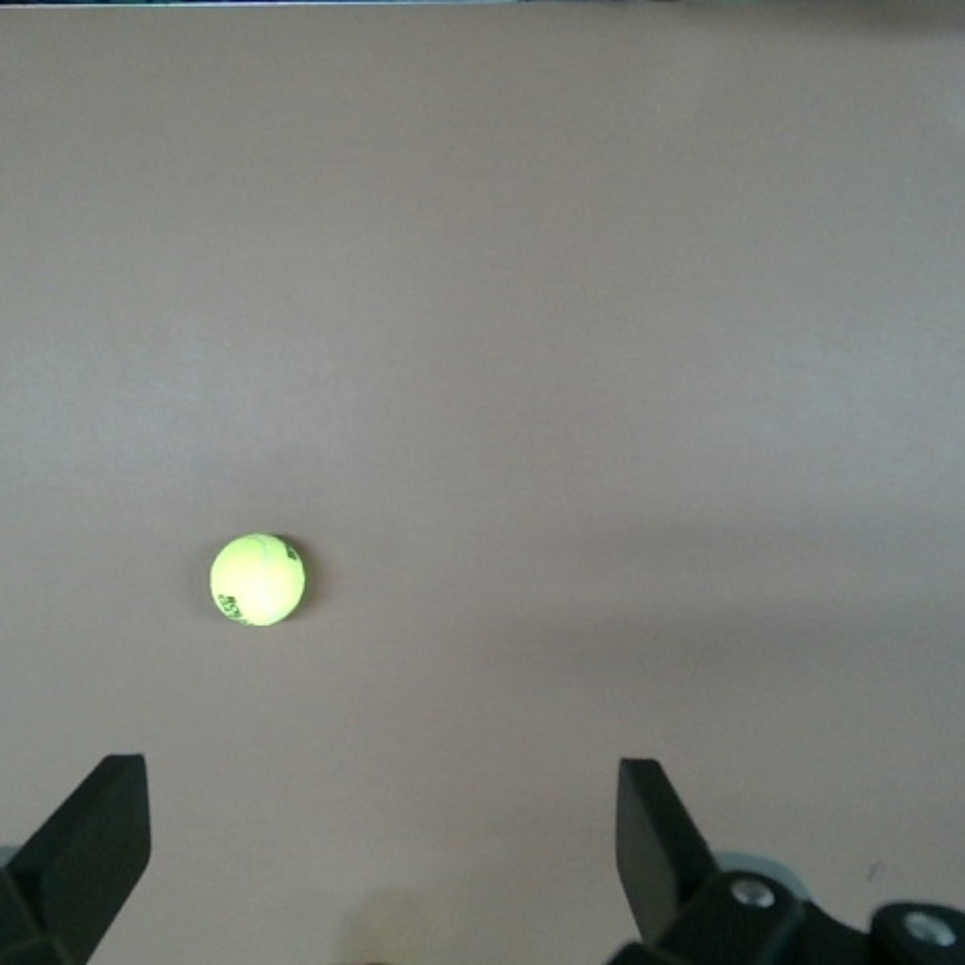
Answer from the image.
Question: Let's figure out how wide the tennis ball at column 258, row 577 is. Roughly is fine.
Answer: 0.07 m

